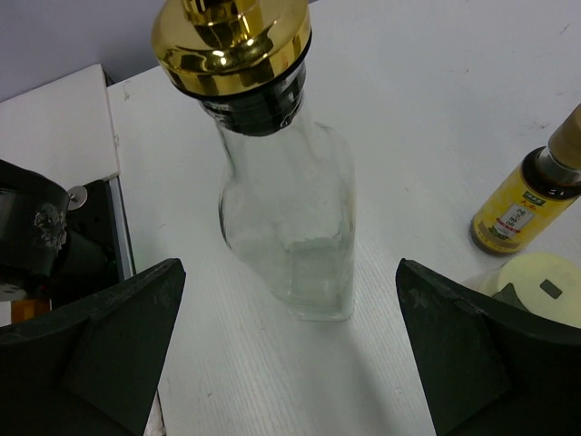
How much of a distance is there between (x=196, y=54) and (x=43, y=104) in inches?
19.90

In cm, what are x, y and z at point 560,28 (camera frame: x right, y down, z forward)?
(29.1, -20.0, 37.7)

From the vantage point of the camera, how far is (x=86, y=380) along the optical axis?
8.1cm

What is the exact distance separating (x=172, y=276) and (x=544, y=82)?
402mm

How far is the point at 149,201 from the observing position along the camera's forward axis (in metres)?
0.37

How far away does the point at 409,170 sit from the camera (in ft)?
1.10

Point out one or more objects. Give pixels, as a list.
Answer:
- clear bottle [289, 226]

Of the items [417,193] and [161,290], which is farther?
[417,193]

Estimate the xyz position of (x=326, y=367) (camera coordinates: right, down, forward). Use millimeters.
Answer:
(30, 117, 278)

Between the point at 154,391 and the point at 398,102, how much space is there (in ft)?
1.14

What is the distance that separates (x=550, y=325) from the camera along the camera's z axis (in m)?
0.08

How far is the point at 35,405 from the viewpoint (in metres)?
0.07

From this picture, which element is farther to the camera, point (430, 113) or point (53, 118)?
point (53, 118)

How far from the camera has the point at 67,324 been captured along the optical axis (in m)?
0.08

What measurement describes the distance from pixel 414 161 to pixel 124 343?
0.30 metres

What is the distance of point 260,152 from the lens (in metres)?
0.10

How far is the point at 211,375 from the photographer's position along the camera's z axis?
0.947ft
